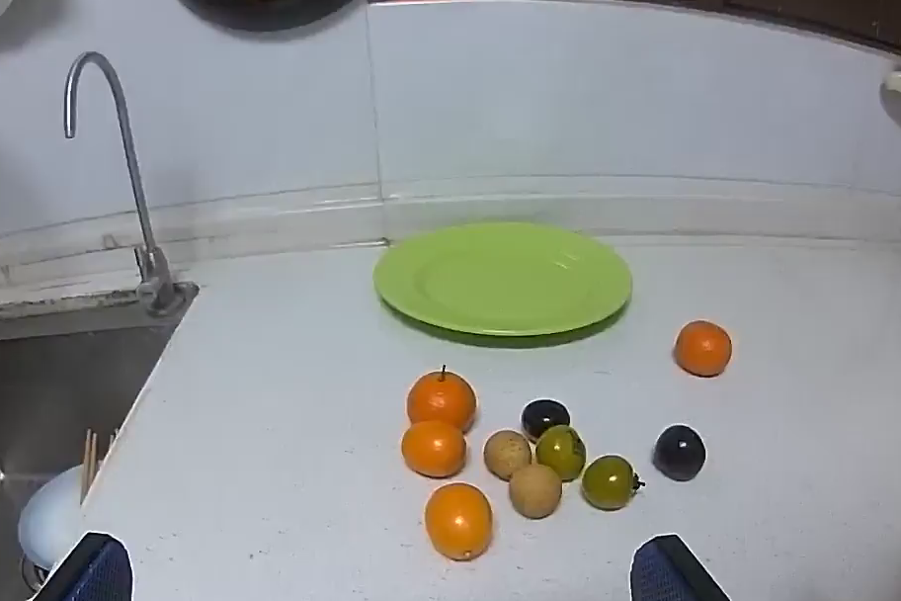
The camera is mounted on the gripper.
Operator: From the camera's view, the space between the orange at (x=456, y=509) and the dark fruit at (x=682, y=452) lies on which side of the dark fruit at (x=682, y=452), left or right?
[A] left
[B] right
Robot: [A]
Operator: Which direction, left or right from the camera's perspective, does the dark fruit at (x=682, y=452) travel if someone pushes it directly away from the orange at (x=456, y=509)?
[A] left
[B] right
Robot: [B]
